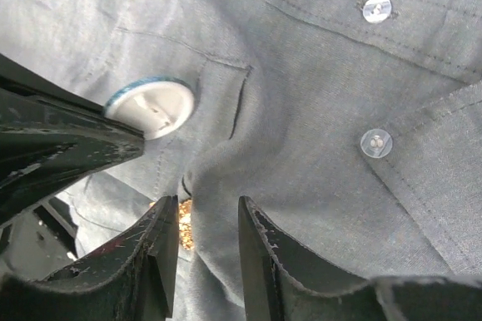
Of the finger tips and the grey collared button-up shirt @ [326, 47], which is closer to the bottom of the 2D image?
the finger tips
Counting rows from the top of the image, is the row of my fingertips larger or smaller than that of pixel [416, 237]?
smaller
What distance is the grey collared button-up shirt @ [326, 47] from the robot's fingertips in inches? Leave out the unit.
3.6
